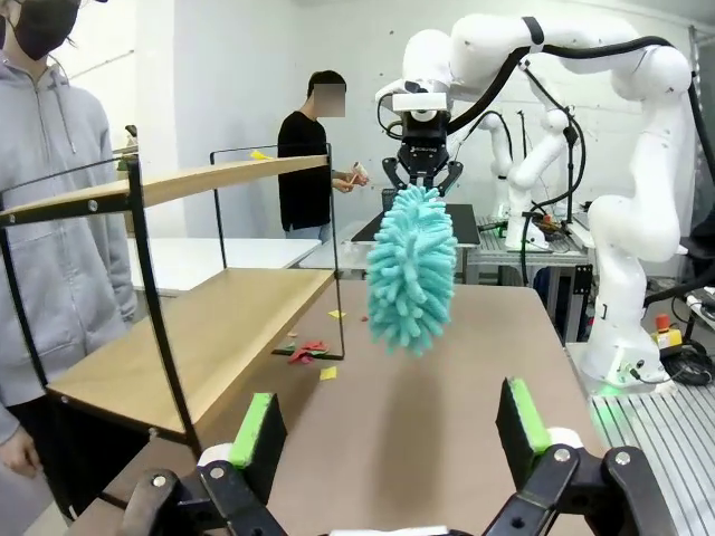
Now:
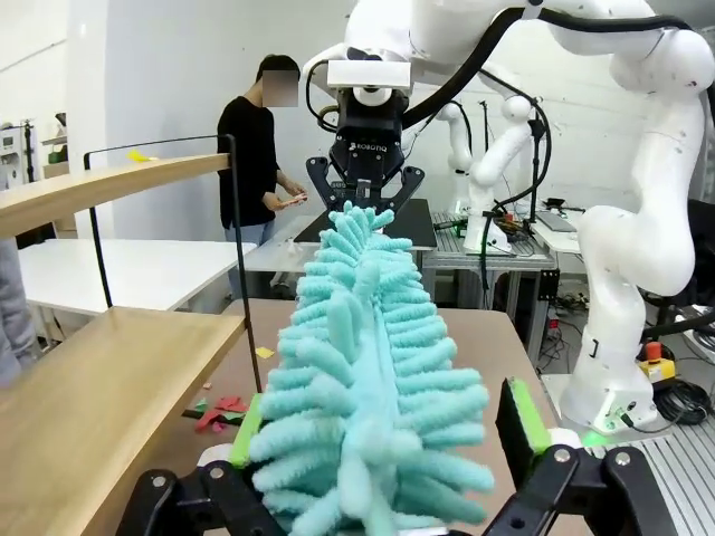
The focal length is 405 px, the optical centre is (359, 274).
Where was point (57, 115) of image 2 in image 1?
[127, 127]
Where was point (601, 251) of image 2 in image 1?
[606, 231]
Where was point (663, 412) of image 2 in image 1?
[670, 373]
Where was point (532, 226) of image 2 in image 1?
[569, 226]
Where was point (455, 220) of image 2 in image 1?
[497, 222]
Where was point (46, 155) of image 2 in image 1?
[116, 163]
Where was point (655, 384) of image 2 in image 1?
[663, 350]
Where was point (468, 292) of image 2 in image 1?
hidden
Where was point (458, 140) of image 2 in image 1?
[499, 148]
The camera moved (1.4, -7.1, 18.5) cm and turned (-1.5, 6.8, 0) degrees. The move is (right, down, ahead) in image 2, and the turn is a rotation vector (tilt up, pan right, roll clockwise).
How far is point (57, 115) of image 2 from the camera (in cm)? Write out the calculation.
Same point in image 1: (127, 127)
Lens distortion: too large to triangulate
Estimated depth ≈ 150.8 cm
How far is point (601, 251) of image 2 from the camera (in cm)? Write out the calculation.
Same point in image 1: (606, 231)
Lens distortion: too large to triangulate
Estimated depth ≈ 60.4 cm
